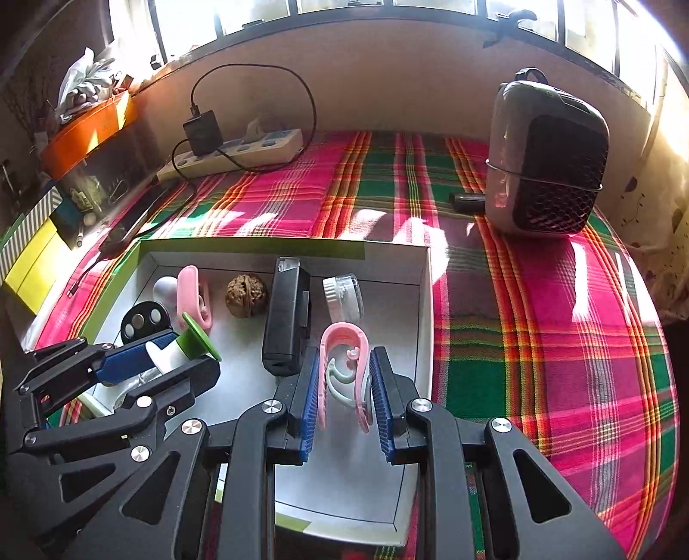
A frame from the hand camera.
> The point at (537,133) is how far from the camera? (in centimetres) Answer in a sentence.
From where the picture was taken, the point at (537,133) is about 11.7 centimetres away.
> By what amount is the point at (324,225) deeper than the point at (372,451)? (in centimetres) Answer in a sentence.
Behind the point at (372,451), at a greater camera distance, sits the point at (324,225), by 10.7 centimetres.
> How far is the point at (324,225) from the point at (372,451)? (in centimetres) Answer in a sentence.
The Euclidean distance from the point at (324,225) to the point at (372,451) measures 17.2 centimetres.
